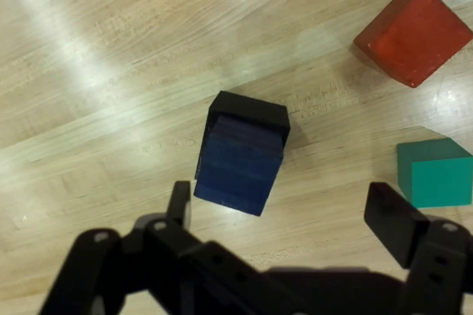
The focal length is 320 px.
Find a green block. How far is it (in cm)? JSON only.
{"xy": [435, 162], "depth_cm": 26.1}
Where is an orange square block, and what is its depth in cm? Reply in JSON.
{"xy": [416, 34], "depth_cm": 21.7}
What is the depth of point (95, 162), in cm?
37.0
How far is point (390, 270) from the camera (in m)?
0.359
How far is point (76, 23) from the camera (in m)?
0.315
